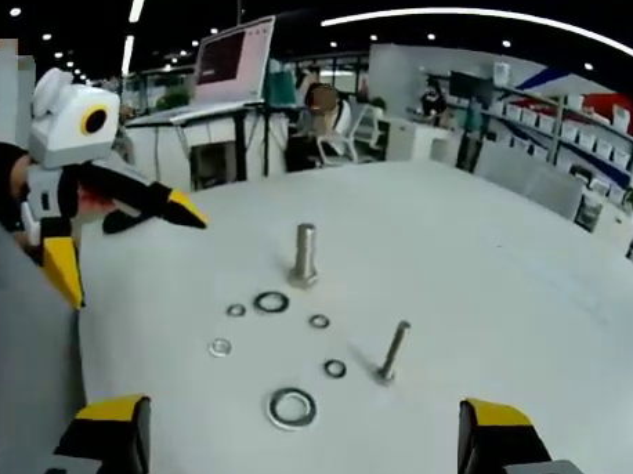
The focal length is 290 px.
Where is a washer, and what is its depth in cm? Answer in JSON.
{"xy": [288, 424], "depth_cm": 18.2}
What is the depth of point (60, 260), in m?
0.134
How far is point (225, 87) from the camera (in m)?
0.674
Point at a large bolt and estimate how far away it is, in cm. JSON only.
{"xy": [303, 275], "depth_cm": 30.3}
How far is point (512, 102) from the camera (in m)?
2.414
